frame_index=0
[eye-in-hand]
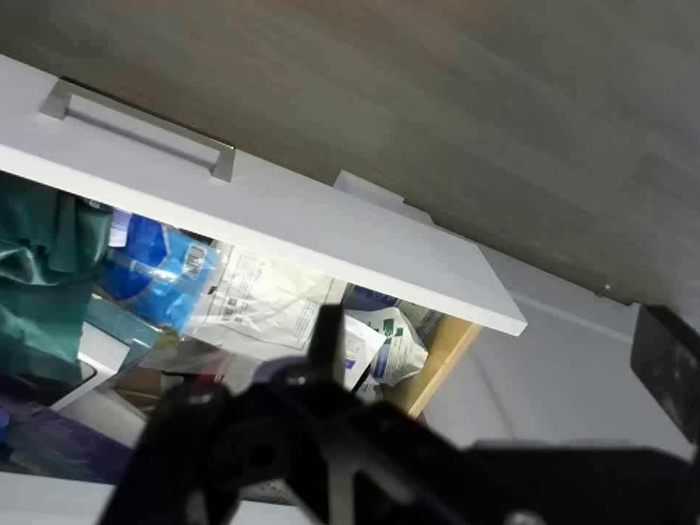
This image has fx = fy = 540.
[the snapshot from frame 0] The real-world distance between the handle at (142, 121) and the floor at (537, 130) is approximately 89.9 centimeters.
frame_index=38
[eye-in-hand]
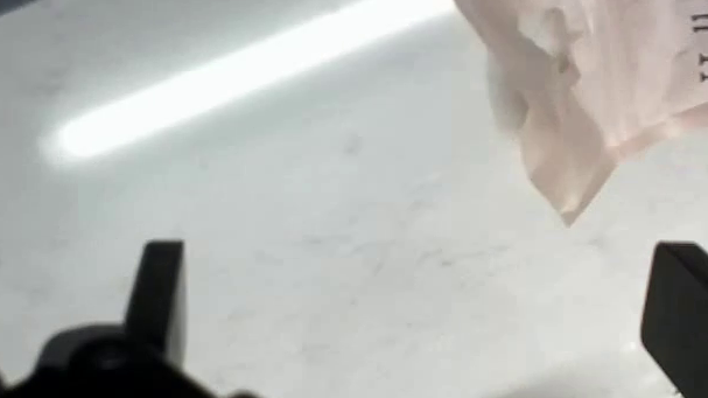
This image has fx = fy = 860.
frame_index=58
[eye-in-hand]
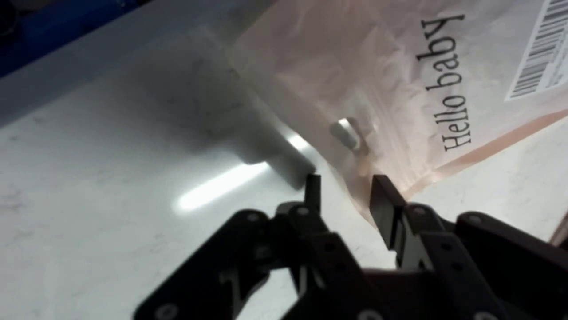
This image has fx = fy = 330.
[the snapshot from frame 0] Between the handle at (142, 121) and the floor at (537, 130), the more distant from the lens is the floor.
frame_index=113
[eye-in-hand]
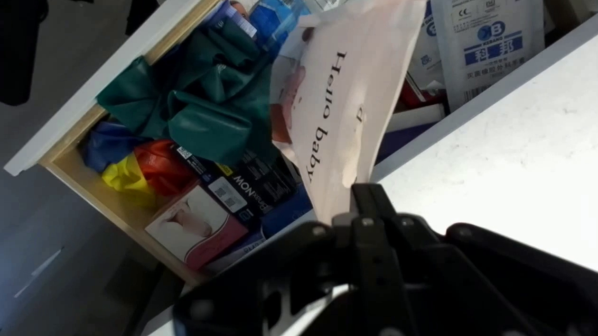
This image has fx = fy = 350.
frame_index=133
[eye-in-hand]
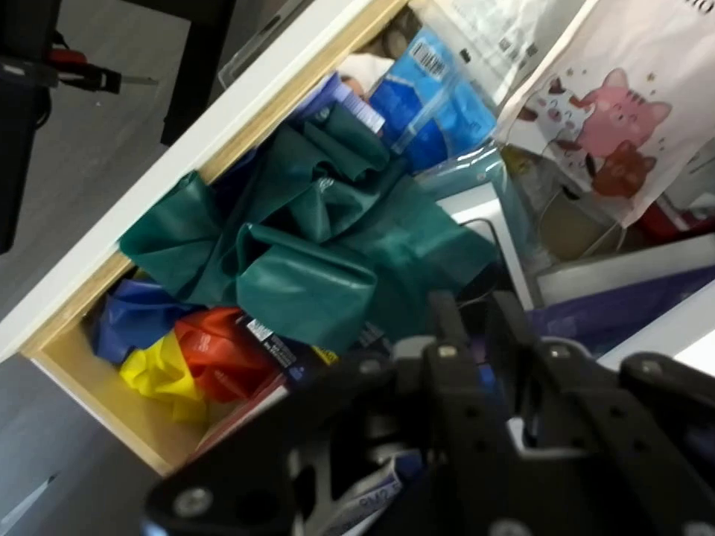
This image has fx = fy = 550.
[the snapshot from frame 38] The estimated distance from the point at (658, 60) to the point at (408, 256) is 11.2 centimeters.
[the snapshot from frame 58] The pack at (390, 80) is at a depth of 13.6 centimeters.
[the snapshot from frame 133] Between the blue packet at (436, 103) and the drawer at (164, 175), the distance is 22.4 centimeters.
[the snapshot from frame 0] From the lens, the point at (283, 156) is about 111.4 centimeters away.
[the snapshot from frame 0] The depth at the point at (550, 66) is 105.1 centimeters.
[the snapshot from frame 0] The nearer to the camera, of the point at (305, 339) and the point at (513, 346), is the point at (305, 339).
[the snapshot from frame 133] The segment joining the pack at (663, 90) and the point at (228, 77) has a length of 35.1 centimeters.
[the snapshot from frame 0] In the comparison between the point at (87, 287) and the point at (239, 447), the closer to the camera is the point at (239, 447).
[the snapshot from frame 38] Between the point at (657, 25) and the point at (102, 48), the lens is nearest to the point at (102, 48).
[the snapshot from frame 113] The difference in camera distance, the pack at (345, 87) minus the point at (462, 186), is -24.8 centimeters.
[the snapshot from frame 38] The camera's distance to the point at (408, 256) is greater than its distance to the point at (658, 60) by 5.6 centimeters.
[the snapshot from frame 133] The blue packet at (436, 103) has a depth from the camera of 45.0 centimeters.
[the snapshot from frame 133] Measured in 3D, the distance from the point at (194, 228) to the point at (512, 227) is 26.6 centimeters.
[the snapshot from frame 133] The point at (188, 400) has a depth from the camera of 59.6 centimeters.
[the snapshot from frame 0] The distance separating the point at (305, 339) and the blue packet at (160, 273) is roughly 16.1 centimeters.
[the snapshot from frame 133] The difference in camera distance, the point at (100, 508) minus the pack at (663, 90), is 139.0 centimeters.
